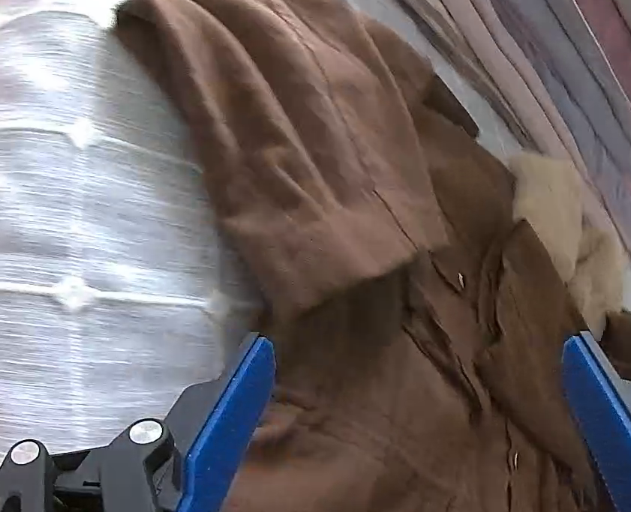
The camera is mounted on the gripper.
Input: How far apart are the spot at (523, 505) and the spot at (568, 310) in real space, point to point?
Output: about 201 mm
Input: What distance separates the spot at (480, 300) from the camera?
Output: about 398 mm
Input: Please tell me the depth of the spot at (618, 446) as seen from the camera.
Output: about 70 mm
